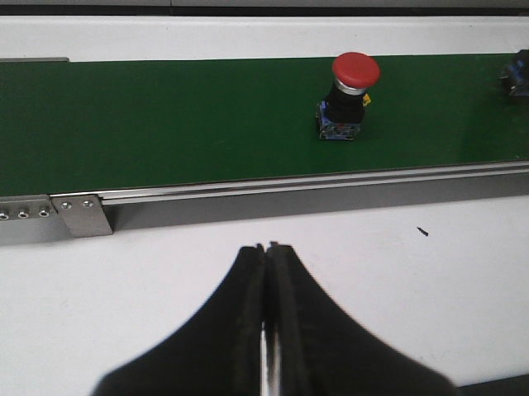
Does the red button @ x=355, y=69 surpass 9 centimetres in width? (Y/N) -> N
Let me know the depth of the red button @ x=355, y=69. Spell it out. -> Thirty-two centimetres
